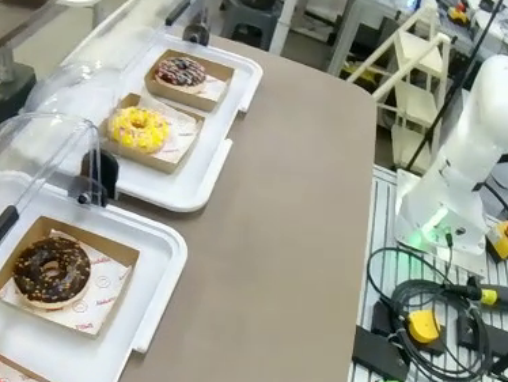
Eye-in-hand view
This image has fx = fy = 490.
What's the actual width across the chocolate donut seen at (x=50, y=268)?
Options: 0.095m | 0.060m
0.095m
